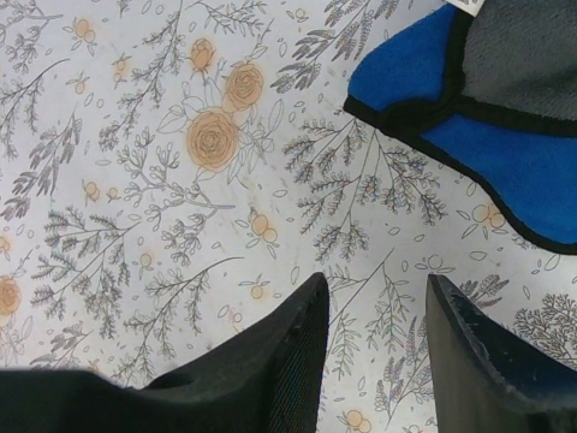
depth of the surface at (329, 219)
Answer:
approx. 30.8 cm
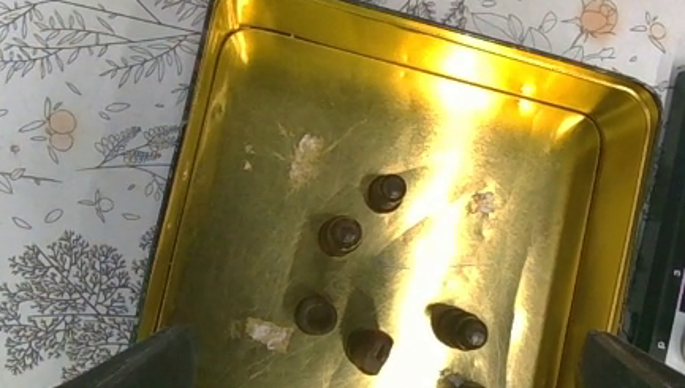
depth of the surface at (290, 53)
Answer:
approx. 28.8 cm
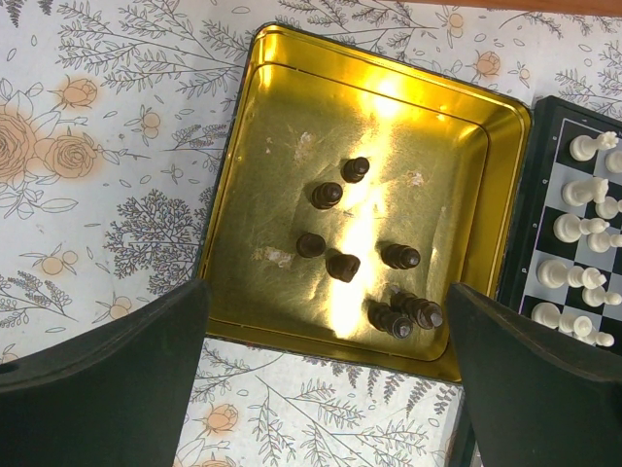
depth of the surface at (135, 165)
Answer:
approx. 26.5 cm
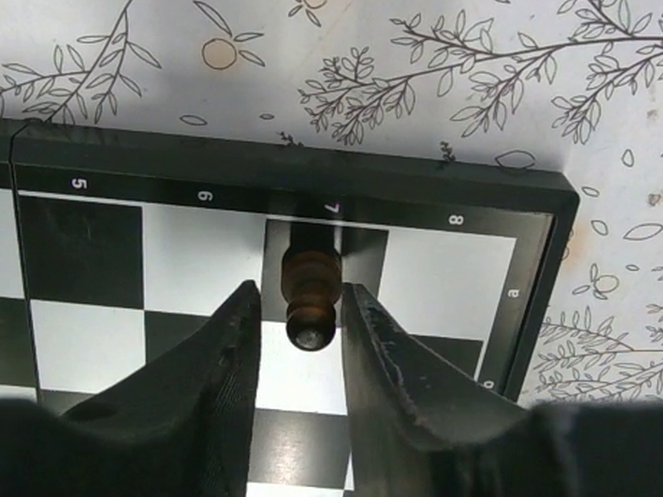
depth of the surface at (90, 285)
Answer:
approx. 16.6 cm
